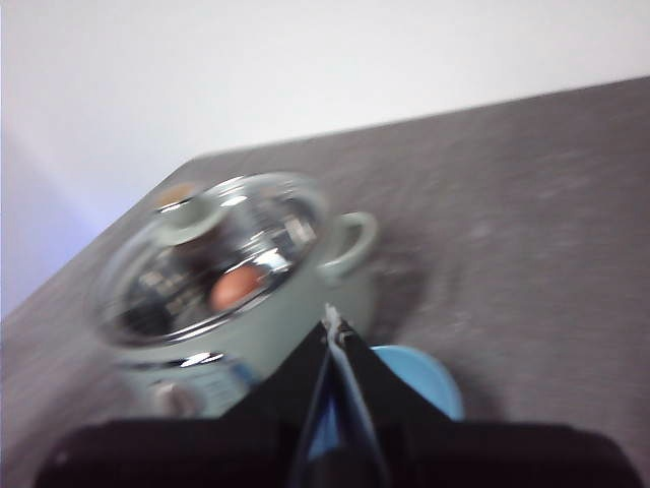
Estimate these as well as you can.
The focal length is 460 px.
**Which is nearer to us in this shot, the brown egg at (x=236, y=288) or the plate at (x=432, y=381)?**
the plate

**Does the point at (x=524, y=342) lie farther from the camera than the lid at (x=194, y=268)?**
no

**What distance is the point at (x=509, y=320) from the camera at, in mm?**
409 millimetres

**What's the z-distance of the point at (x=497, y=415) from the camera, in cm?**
34.6 centimetres

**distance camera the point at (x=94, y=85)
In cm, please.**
108.9 centimetres

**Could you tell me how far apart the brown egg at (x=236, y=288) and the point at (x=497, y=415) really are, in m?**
0.256 metres

